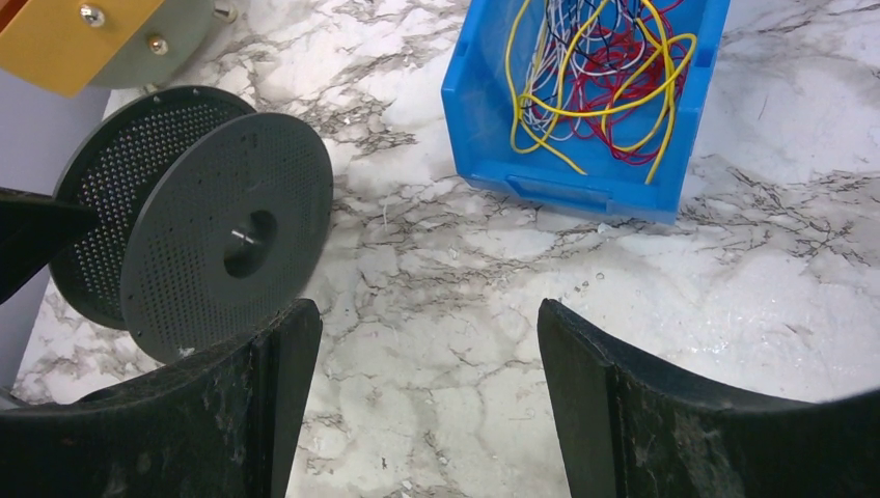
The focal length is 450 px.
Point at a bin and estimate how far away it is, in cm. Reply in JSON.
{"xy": [581, 187], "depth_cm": 29.7}
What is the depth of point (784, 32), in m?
0.319
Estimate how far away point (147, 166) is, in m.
0.272
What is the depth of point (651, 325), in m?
0.313
